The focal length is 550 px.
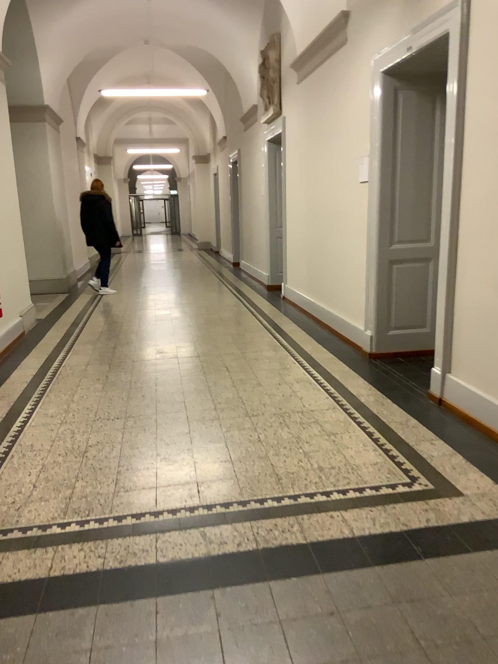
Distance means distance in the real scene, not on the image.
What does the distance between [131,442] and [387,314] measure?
2.57 meters

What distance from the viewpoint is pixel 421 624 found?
5.85 ft

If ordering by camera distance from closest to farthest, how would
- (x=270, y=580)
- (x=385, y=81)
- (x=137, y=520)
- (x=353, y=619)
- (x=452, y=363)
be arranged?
(x=353, y=619), (x=270, y=580), (x=137, y=520), (x=452, y=363), (x=385, y=81)

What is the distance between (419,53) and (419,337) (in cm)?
227

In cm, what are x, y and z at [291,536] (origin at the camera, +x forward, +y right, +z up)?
(228, 17, -84)

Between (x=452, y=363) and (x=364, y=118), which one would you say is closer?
(x=452, y=363)

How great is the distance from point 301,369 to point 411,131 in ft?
7.01

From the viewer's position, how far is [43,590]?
1993mm

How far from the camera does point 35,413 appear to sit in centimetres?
374

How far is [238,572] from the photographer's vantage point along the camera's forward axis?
2060 mm

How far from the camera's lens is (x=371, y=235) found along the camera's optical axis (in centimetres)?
460

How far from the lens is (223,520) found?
241 cm

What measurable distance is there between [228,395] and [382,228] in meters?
1.92

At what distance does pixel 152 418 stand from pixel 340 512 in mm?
1558

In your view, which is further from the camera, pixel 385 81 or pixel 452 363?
pixel 385 81

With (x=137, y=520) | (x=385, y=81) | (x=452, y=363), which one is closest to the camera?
(x=137, y=520)

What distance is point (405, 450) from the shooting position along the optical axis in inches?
120

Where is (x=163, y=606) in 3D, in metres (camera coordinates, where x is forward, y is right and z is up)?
(1.90, -0.29, -0.94)

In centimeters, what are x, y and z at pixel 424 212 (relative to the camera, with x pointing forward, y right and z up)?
(463, 147, 101)

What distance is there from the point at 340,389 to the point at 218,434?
3.78 feet

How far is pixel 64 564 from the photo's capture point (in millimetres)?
2135

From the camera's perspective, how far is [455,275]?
3.52 metres

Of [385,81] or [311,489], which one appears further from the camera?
[385,81]
